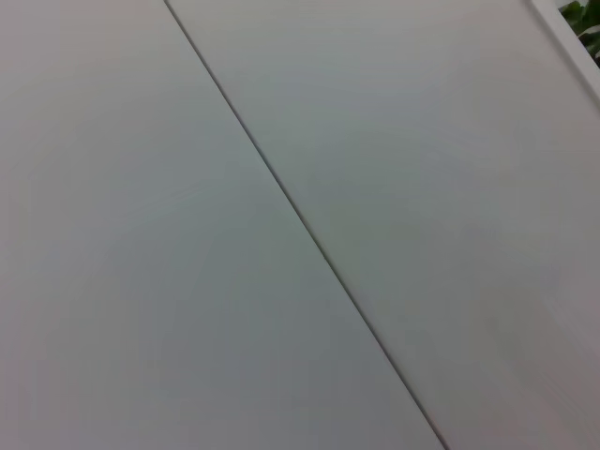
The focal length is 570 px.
> Which is nearer in depth, the spot at pixel column 22, row 47 or the spot at pixel column 535, row 412?
spot at pixel column 22, row 47
> Who's farther from the camera here, the grey wall at pixel column 282, row 225 or the spot at pixel column 21, row 322?
grey wall at pixel column 282, row 225
> Need to know the nearer one: the spot at pixel column 489, row 158 or the spot at pixel column 232, row 315.
spot at pixel column 232, row 315
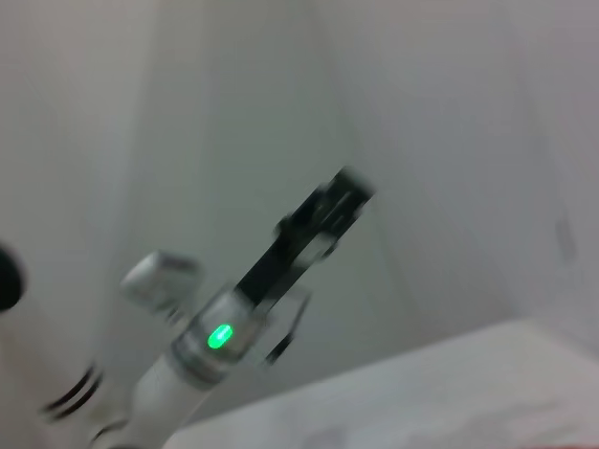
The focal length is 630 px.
> Which is nearer in depth, the spot at pixel column 318, row 249 or the spot at pixel column 42, row 107?
spot at pixel column 318, row 249
> Who's farther from the camera here, the spot at pixel column 167, row 187 or the spot at pixel column 173, row 268?
spot at pixel column 167, row 187
> Need to know the nearer one: the spot at pixel column 552, row 225 or the spot at pixel column 334, row 118.
spot at pixel column 552, row 225
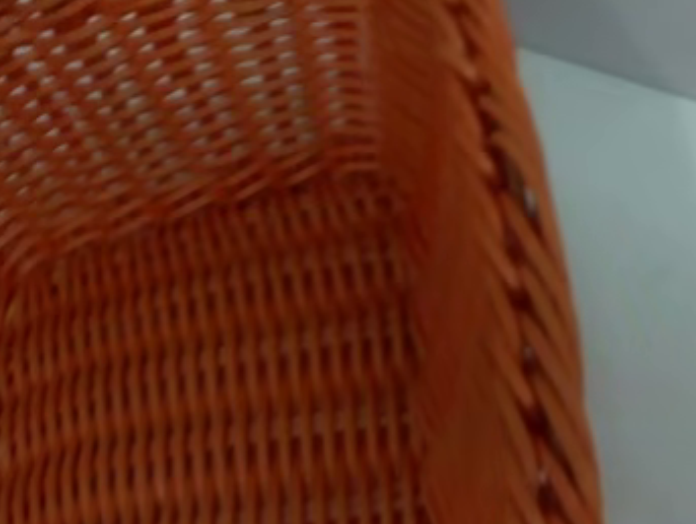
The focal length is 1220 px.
> Which is nearer in depth, the spot at pixel column 563, row 76 or the spot at pixel column 692, row 514?
spot at pixel column 692, row 514
